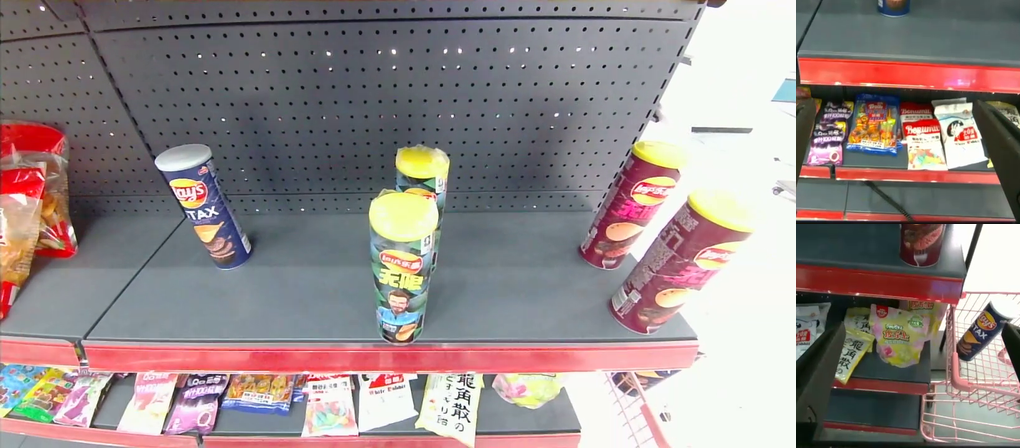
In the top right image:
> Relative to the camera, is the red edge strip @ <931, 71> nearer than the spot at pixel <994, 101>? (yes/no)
yes
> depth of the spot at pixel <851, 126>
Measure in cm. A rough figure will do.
66 centimetres.
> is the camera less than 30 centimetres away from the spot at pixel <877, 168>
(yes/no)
no
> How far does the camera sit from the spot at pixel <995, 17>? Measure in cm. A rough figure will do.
About 44 centimetres.
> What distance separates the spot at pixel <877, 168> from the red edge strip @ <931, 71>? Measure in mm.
roughly 399 millimetres
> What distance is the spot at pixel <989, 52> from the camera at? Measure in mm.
351 millimetres, roughly.
